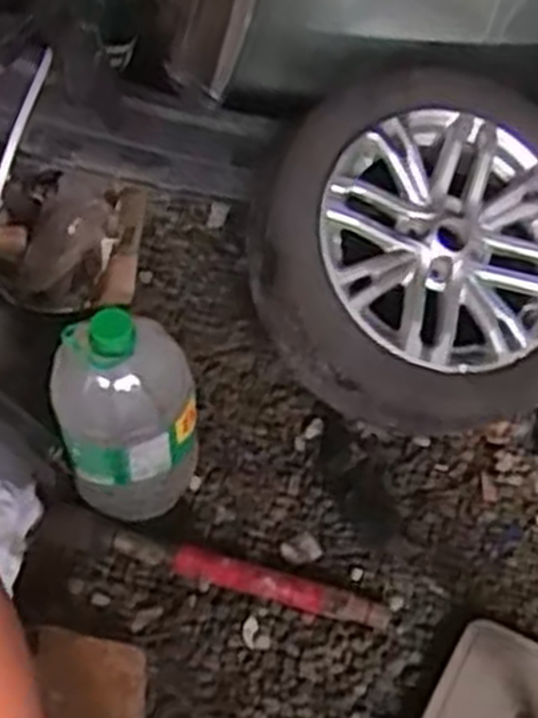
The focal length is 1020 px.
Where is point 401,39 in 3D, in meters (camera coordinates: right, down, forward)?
(0.243, -0.585, 1.842)

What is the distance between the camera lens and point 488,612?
1452 millimetres

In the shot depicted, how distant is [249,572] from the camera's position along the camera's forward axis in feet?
4.567

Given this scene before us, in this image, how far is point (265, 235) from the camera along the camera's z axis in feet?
4.669

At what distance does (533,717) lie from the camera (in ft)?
4.296

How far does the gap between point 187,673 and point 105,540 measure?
8.23 inches

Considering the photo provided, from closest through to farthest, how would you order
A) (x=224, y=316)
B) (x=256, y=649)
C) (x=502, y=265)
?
(x=256, y=649), (x=502, y=265), (x=224, y=316)

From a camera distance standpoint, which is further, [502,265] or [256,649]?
[502,265]

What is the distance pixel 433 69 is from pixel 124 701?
1023 mm

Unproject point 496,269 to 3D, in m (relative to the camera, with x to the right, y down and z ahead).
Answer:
(0.336, -0.133, 1.514)

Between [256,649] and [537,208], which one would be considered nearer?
[256,649]

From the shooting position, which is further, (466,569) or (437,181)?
(437,181)

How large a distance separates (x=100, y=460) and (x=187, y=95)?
58.8 centimetres

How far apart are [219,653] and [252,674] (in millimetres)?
51

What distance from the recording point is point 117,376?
1195 millimetres

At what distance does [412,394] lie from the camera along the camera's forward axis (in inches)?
56.50

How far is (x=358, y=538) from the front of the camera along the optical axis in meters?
1.452

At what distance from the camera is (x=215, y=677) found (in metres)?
1.341

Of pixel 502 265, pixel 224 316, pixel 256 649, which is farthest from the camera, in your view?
pixel 224 316

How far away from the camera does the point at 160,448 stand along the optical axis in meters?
1.314

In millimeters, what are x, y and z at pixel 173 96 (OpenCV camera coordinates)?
(-145, -399, 1525)

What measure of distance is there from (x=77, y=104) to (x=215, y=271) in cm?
37.4

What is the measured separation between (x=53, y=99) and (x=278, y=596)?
791mm
